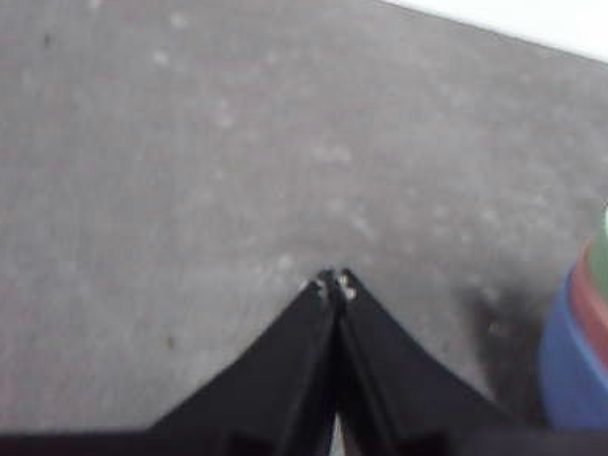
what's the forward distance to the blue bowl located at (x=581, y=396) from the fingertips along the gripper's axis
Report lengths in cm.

~13.0 cm

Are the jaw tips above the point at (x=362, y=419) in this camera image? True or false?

true

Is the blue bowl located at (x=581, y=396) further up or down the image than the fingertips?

down

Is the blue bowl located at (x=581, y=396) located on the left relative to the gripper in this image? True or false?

false

